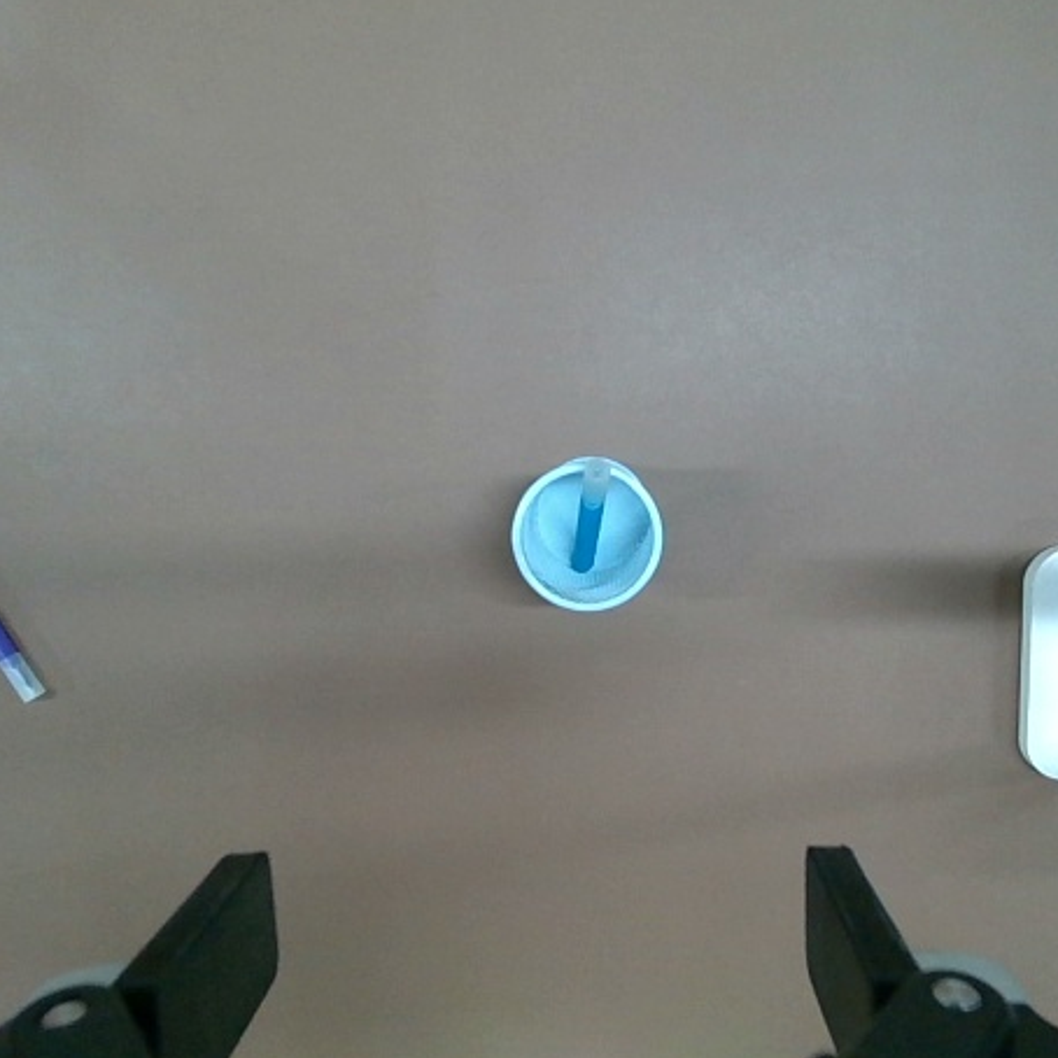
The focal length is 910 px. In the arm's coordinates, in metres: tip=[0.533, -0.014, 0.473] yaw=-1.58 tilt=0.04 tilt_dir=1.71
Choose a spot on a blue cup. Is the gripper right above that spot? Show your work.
Blue cup: at (588, 537)
Going straight down, the gripper lands at: (602, 539)
Offset right in the picture ≈ -0.009 m
Offset up in the picture ≈ 0.004 m
Picture right, in the arm's axes = (cos(yaw), sin(yaw)) = (cos(-1.58), sin(-1.58)) = (-0.009, -1.000)
Picture up, in the arm's axes = (-sin(yaw), cos(yaw)) = (1.000, -0.009)
Move = offset right × picture right + offset up × picture up = -0.009 × (-0.009, -1.000) + 0.004 × (1.000, -0.009) = (0.004, 0.009) m
Target = tip + move = (0.533, -0.014) + (0.004, 0.009) = (0.537, -0.005) m
Length of the move = √(0.004² + 0.009²) = 0.010 m
Lined up (within 0.02 m)? 0.010 < 0.02, so yes
